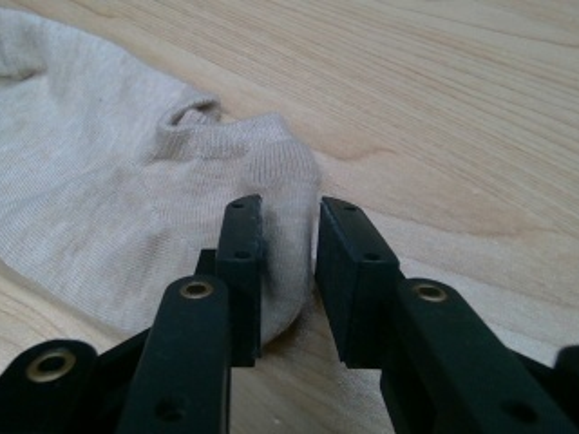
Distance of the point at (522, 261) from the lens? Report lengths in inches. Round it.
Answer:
5in.
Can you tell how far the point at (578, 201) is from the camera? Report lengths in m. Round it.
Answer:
0.13m from the camera.
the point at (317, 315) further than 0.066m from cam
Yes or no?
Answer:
Yes
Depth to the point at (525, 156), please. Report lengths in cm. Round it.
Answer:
It's about 14cm away.
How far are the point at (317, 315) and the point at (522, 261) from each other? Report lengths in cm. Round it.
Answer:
6cm
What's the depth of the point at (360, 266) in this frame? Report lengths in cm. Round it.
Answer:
7cm.
